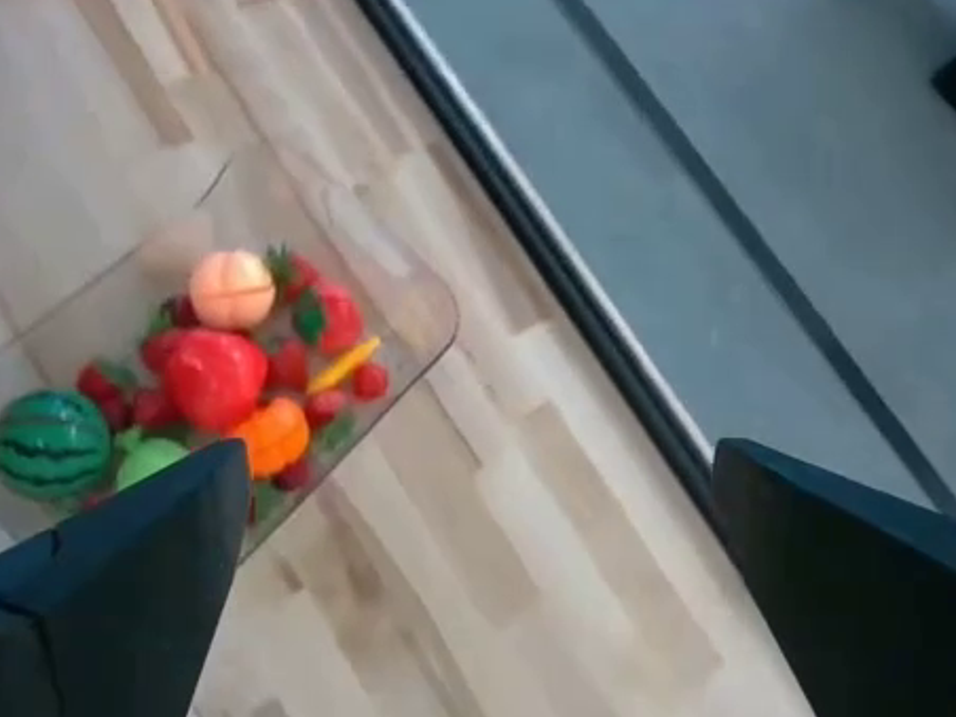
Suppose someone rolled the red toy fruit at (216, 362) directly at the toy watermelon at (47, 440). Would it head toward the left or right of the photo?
left

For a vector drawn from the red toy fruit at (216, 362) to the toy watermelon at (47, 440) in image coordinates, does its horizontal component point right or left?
left

